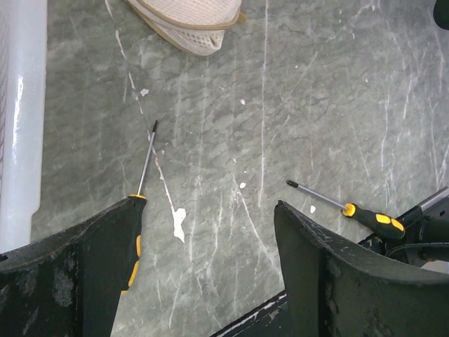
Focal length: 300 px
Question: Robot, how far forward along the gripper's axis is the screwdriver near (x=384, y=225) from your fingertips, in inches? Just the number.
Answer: 4.7

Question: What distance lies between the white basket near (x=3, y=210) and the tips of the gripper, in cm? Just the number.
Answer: 10.2

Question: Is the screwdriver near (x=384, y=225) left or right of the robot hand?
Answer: right

